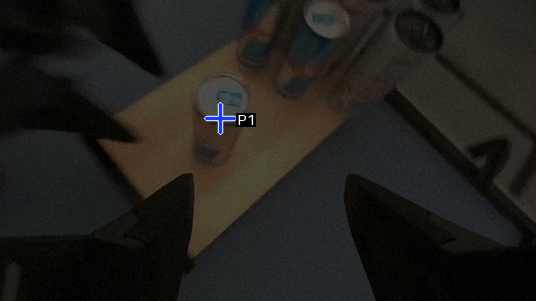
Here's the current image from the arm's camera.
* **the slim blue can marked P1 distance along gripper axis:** 14.0 centimetres
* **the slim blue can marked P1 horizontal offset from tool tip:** Left 3.1 centimetres
